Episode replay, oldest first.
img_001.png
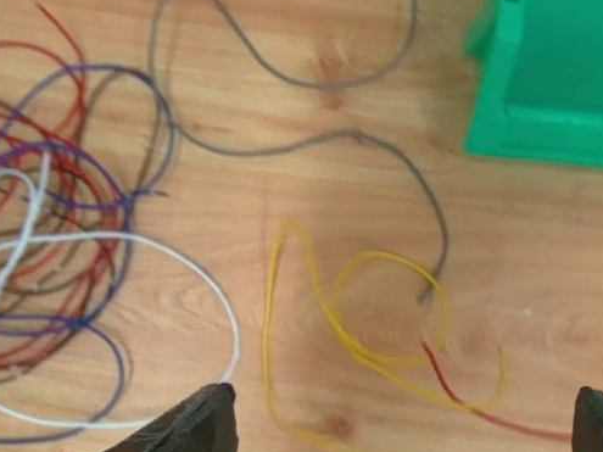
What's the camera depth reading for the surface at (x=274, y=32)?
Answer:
~394 millimeters
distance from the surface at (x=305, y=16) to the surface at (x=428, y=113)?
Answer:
~75 millimeters
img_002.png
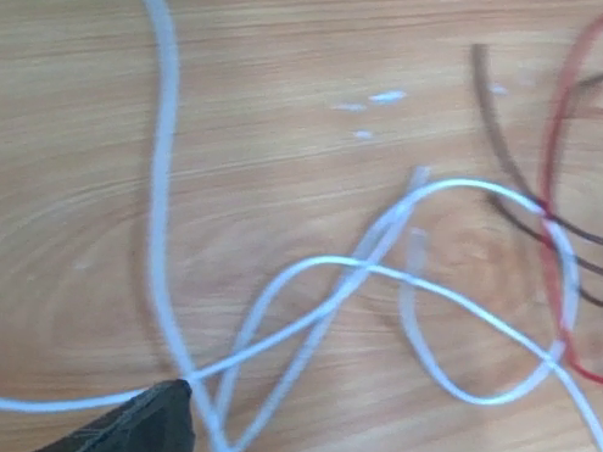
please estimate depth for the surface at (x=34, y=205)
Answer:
~185 millimeters
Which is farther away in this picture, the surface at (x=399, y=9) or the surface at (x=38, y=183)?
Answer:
the surface at (x=399, y=9)
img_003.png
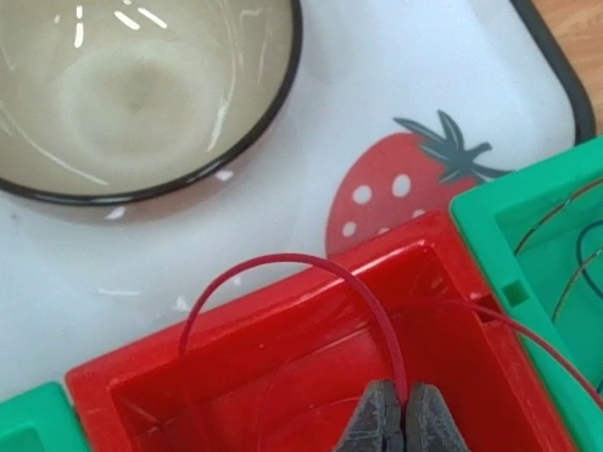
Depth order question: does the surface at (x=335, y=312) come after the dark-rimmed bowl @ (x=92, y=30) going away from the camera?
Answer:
no
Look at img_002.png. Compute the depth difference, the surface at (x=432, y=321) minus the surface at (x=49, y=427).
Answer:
~39 millimeters
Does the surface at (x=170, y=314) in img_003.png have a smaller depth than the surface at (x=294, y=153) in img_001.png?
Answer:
yes
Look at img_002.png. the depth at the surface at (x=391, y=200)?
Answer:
~218 millimeters
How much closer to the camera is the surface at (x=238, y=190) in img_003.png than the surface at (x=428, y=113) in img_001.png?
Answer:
68 millimeters
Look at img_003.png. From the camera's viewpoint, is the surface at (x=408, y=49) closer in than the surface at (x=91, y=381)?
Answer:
no
